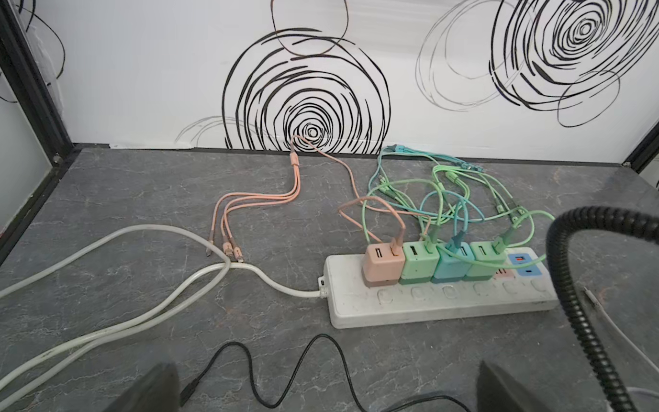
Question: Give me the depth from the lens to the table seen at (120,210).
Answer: Seen from the camera, the table seen at (120,210) lies at a depth of 44.6 centimeters.

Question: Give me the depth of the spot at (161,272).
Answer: Seen from the camera, the spot at (161,272) lies at a depth of 39.2 centimeters.

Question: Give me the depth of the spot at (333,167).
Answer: Seen from the camera, the spot at (333,167) lies at a depth of 57.7 centimeters.

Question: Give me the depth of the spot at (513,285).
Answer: Seen from the camera, the spot at (513,285) lies at a depth of 41.1 centimeters.

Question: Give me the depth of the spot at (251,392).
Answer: Seen from the camera, the spot at (251,392) lies at a depth of 31.8 centimeters.

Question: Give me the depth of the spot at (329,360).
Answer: Seen from the camera, the spot at (329,360) lies at a depth of 34.8 centimeters.

